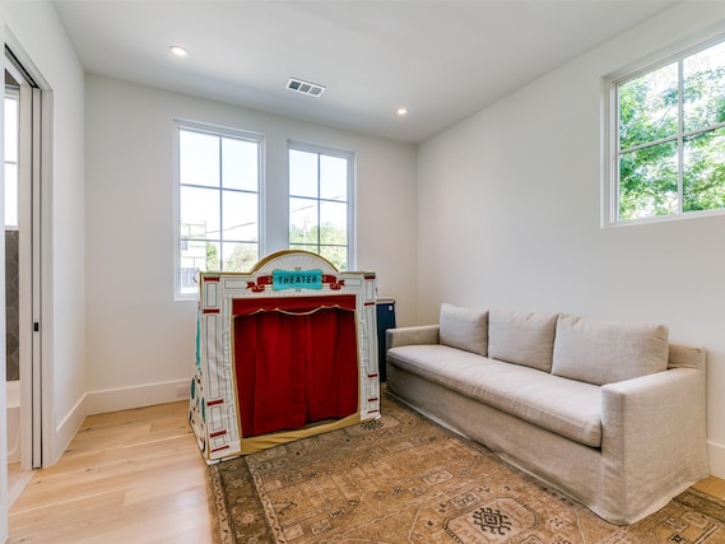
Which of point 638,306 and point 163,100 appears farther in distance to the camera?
point 163,100

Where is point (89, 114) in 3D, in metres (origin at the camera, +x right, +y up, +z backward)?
(-2.26, 1.31, -2.85)

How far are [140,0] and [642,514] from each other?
12.8 ft

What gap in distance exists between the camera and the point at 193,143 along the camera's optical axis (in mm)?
3294

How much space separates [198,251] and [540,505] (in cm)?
324

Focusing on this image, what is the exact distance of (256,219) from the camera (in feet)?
11.6

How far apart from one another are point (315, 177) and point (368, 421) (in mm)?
2589

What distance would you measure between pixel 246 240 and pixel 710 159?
3599 millimetres

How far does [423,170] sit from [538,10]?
2.22 m

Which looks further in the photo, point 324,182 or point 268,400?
point 324,182

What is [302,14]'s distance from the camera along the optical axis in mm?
2197

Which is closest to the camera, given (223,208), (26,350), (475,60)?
(26,350)

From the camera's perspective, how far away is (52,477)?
197 cm

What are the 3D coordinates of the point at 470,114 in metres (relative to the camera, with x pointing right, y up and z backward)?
(1.13, 1.65, -3.53)

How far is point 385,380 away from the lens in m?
3.46

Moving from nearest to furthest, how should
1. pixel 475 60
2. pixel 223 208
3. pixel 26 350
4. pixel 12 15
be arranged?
pixel 12 15, pixel 26 350, pixel 475 60, pixel 223 208

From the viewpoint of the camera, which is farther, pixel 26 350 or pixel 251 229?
pixel 251 229

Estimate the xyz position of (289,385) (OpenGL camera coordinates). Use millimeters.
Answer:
(-521, -815, -2447)

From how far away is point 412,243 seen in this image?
14.3ft

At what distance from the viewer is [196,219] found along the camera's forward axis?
3.29m

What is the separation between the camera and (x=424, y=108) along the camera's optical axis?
11.3 feet

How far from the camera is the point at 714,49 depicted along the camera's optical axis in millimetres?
1978

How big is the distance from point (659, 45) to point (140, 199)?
402cm
